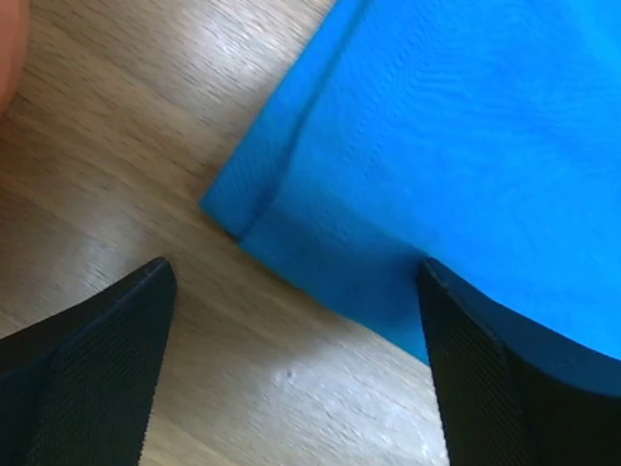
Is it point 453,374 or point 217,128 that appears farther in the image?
point 217,128

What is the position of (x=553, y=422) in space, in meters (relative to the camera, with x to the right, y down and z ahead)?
(0.030, 0.023, 0.069)

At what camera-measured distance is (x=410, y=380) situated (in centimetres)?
16.9

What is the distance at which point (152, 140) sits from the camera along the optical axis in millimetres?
147

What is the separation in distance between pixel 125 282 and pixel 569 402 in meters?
0.096

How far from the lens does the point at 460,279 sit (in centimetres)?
12.8

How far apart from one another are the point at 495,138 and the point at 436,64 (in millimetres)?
27

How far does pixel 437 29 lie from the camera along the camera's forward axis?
147mm

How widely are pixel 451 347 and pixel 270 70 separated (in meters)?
0.084

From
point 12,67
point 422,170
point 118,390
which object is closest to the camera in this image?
point 118,390

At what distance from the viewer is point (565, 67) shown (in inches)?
6.03

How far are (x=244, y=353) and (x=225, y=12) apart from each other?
9.4 cm

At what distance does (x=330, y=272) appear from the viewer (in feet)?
0.515

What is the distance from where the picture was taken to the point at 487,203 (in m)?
0.159

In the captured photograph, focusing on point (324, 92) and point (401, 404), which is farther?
point (401, 404)

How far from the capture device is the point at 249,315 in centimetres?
15.9

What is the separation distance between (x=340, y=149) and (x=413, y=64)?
3.1 centimetres

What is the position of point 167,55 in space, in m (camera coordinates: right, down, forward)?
(-0.038, -0.046, 0.143)

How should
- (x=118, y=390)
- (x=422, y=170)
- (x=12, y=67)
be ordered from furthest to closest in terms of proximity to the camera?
(x=422, y=170) > (x=12, y=67) > (x=118, y=390)

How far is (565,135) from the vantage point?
15.7 cm

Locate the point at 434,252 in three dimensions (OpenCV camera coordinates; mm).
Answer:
(36, 6, 160)

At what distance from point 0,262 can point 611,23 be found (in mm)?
182

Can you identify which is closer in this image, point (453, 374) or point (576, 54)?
point (453, 374)
